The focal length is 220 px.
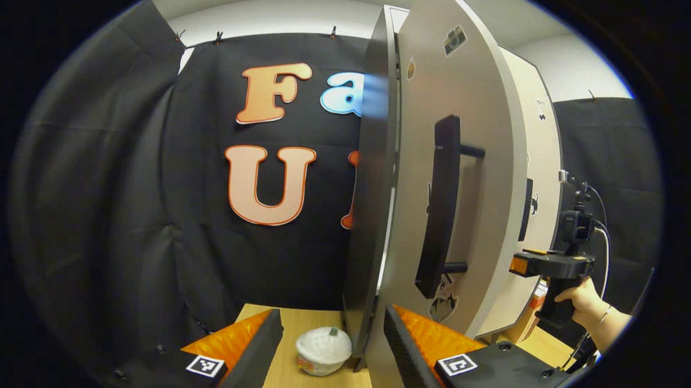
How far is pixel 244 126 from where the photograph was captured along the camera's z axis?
66.2 cm

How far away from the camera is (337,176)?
69.9cm

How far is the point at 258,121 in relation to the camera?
671mm

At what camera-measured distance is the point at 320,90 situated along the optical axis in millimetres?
706

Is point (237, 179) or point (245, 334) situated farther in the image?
point (237, 179)

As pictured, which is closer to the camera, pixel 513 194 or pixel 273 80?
pixel 513 194

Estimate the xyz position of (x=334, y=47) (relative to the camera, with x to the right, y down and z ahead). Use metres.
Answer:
(-0.033, -0.715, 0.742)

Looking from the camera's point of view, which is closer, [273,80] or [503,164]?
[503,164]

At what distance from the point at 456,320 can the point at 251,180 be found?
0.675 m

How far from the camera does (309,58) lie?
0.723 m

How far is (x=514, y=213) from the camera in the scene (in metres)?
0.107

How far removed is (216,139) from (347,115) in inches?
18.34

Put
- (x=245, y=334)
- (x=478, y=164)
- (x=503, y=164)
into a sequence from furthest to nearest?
1. (x=478, y=164)
2. (x=503, y=164)
3. (x=245, y=334)

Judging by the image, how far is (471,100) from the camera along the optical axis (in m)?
0.147

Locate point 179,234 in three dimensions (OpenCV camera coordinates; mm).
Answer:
(-573, 147, 592)

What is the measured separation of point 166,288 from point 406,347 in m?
0.815

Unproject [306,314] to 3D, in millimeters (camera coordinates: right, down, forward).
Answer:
(-136, 490, 667)

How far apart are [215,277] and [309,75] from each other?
36.43 inches

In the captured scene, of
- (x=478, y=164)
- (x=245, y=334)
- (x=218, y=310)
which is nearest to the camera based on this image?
(x=245, y=334)

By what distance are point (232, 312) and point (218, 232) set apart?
38.8cm

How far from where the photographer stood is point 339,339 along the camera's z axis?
370mm

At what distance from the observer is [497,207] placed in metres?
0.119

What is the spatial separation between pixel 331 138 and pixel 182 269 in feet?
2.445
